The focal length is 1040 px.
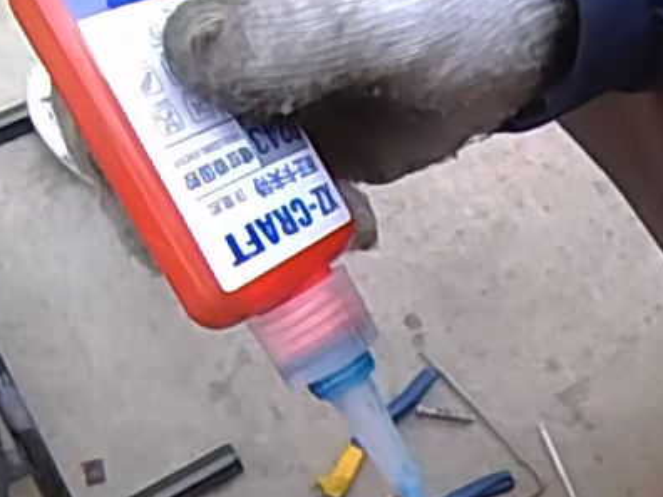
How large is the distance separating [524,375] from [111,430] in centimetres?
32.8

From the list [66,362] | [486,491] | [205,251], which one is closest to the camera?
[205,251]

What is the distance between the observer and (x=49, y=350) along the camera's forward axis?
0.842 m

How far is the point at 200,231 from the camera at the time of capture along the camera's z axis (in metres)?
0.226

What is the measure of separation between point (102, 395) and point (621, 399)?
0.409m

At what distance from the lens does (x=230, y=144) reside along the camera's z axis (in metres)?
0.235

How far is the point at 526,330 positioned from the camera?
2.786 feet

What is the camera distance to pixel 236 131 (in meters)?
0.236

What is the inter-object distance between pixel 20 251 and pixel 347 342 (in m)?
0.696

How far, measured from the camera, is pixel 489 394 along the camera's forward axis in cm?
82.1

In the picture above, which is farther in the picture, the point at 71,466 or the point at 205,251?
the point at 71,466

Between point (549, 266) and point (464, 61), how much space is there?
627 millimetres

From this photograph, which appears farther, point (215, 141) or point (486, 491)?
point (486, 491)

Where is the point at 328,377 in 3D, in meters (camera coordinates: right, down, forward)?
(-0.001, 0.030, 0.242)

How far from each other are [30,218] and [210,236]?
0.712m

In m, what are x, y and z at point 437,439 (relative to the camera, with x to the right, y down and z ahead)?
(0.081, 0.146, 0.798)

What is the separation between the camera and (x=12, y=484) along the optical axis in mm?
756

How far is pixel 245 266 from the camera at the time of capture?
0.749ft

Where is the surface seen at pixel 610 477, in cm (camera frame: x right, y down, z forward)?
(21.0, 17.3, 78.9)

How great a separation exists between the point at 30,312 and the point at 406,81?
662 millimetres

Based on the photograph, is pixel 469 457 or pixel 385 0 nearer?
pixel 385 0

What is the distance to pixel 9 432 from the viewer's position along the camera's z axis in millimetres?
751

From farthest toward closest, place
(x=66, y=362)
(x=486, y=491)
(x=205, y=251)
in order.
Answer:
(x=66, y=362), (x=486, y=491), (x=205, y=251)
